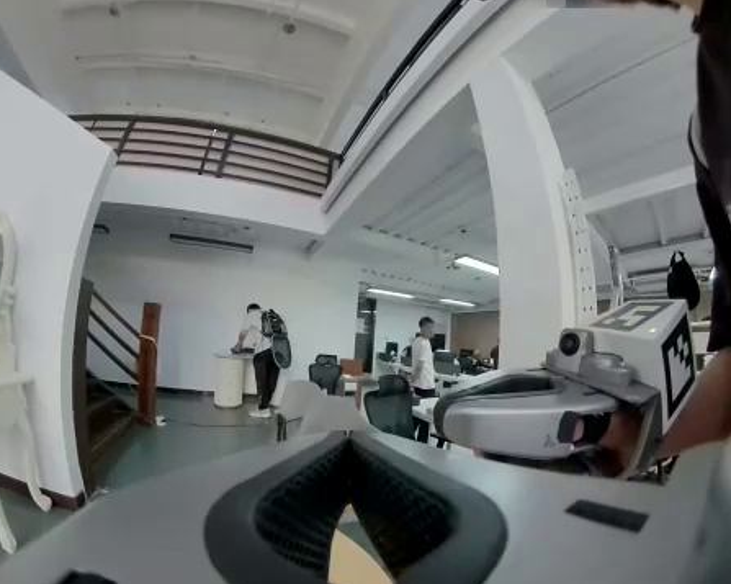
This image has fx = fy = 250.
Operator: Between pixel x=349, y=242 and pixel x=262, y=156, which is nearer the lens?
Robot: pixel x=262, y=156
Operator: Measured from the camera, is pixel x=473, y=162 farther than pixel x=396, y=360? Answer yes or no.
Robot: no
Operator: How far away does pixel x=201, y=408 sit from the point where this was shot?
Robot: ~2.65 meters
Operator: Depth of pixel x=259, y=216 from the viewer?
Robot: ~2.65 meters
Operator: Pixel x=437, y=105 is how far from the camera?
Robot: ~1.24 meters
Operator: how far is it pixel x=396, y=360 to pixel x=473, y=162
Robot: ~4.42 meters
